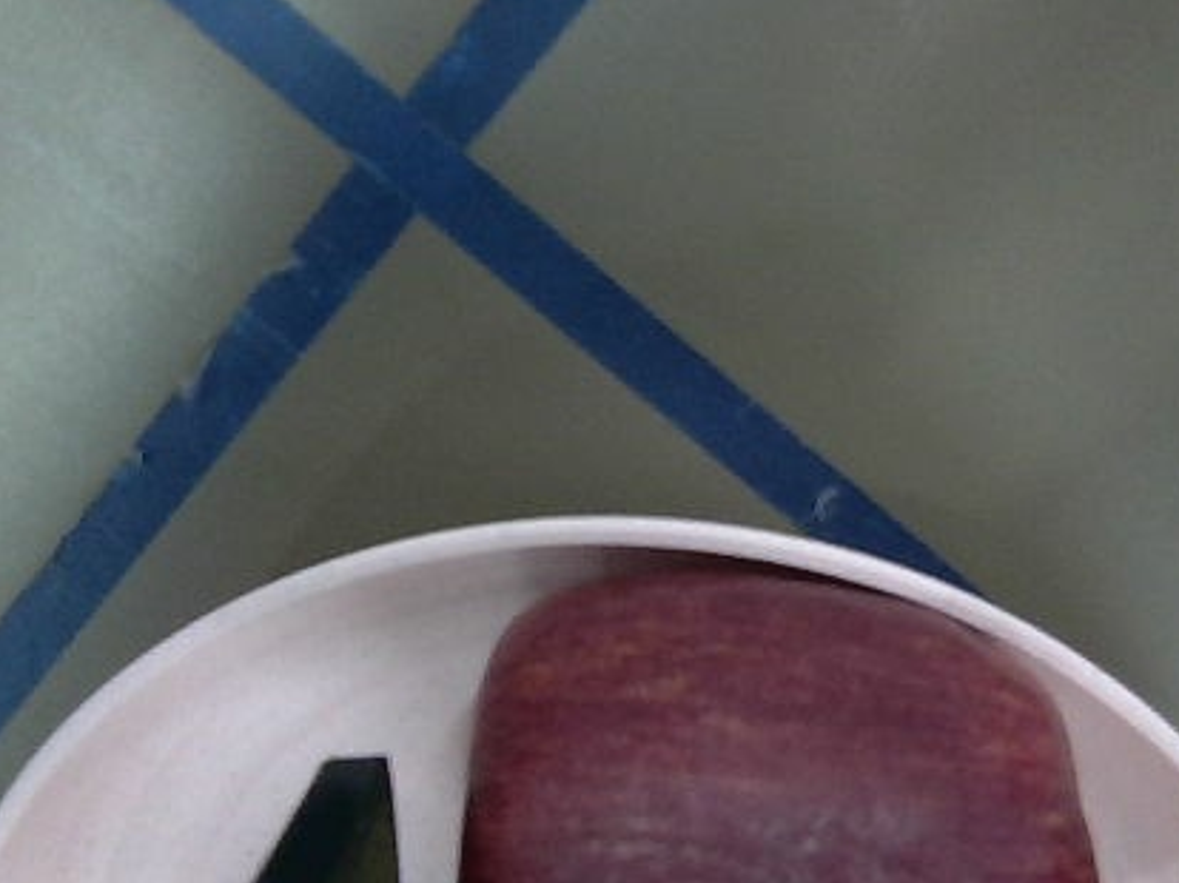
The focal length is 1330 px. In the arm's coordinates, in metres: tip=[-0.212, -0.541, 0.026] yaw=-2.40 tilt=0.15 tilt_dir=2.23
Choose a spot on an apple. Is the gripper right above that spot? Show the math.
Apple: at (787, 873)
Spot straight below the gripper: (790, 794)
Error right in the image ~ -0.001 m
Error up in the image ~ 0.015 m (measured parallel to the ground, though from here the point appears below the landing spot)
Image right, in the arm's axes = (cos(yaw), sin(yaw)) = (cos(-2.40), sin(-2.40)) = (-0.737, -0.675)
Image up, in the arm's axes = (-sin(yaw), cos(yaw)) = (0.675, -0.737)
Move = error right * image right + error up * image up = -0.001 * (-0.737, -0.675) + 0.015 * (0.675, -0.737) = (0.011, -0.010) m
Goal = tip + move = (-0.212, -0.541) + (0.011, -0.010) = (-0.201, -0.551) m
Distance to move = sqrt(0.011**2 + (-0.010)**2) = 0.015 m
Lined up (within 0.02 m)? 0.015 < 0.02, so yes
